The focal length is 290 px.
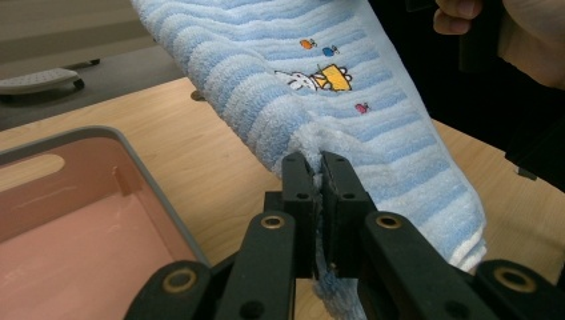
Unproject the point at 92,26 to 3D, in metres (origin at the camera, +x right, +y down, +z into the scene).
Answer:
(-0.788, -0.556, 1.188)

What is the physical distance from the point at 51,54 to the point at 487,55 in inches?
57.80

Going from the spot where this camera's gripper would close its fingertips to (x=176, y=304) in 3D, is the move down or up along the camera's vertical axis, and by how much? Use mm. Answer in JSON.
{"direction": "down", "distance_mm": 17}

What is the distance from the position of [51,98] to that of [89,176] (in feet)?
5.48

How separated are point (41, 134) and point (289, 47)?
0.42 meters

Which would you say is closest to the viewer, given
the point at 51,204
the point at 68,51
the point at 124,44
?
the point at 51,204

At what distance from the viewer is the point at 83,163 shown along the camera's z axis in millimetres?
289

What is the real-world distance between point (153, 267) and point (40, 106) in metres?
1.72

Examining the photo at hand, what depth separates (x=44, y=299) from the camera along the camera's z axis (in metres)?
0.24

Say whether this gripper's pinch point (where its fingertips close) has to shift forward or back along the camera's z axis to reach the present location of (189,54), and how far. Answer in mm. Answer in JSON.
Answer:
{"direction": "forward", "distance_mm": 30}

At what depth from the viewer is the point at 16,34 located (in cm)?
105.0

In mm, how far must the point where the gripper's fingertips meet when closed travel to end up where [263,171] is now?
260

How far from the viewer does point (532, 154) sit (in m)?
0.21

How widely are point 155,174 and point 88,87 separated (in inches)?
65.53

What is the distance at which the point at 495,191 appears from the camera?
35.6 cm

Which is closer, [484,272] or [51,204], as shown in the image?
[484,272]

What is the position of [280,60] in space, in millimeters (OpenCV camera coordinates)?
(-2, -65, 189)

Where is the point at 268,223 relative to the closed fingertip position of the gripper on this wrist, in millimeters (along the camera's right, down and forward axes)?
(-13, 8, -43)

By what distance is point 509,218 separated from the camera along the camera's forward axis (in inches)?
12.80

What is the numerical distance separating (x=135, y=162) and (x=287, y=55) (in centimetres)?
16.0

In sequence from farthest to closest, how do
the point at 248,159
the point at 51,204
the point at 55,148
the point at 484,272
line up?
the point at 248,159 > the point at 51,204 > the point at 55,148 > the point at 484,272

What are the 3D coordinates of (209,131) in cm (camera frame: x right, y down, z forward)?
(-10.8, -4.3, 43.0)

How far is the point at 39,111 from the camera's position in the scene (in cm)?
145.5

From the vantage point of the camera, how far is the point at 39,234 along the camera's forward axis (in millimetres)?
287

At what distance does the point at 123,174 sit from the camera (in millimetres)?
309

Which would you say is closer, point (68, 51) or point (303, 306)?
point (303, 306)

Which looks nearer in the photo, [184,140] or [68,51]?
[184,140]
